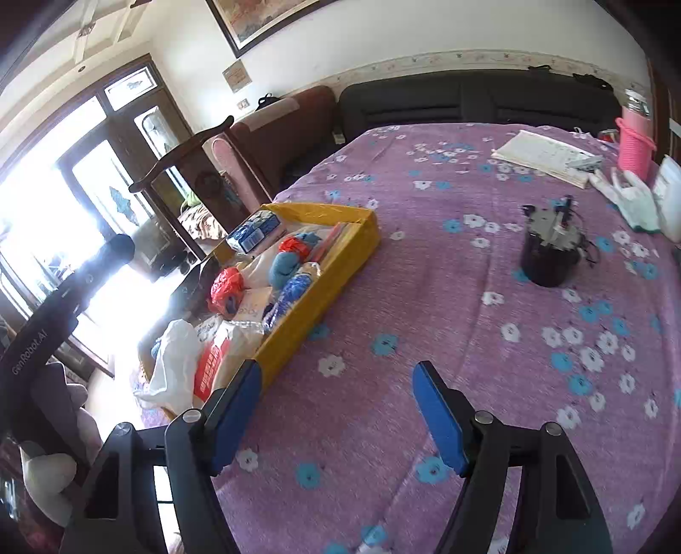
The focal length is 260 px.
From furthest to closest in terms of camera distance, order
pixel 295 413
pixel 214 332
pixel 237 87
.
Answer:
pixel 237 87, pixel 214 332, pixel 295 413

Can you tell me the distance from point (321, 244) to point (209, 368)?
0.645 feet

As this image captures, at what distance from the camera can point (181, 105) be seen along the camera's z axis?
221.0 cm

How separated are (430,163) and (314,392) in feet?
1.43

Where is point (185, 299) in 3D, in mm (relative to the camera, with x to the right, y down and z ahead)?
(-215, 7, 328)

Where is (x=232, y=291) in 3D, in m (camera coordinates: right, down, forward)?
(-0.121, -0.004, 0.288)

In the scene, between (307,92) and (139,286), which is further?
(139,286)

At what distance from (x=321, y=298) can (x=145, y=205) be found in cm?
321.4

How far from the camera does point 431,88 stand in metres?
1.07

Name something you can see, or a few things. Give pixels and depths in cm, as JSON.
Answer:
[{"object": "purple cloth", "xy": [425, 264], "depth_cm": 27.2}]

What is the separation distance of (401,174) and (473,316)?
318mm

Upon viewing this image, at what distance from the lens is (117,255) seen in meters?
0.11

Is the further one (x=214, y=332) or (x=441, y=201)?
(x=441, y=201)

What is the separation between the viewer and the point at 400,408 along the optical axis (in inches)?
7.31

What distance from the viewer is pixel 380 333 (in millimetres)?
237

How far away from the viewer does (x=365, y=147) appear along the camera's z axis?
0.58 m

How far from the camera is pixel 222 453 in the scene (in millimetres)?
67

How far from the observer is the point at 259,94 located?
1.83 metres
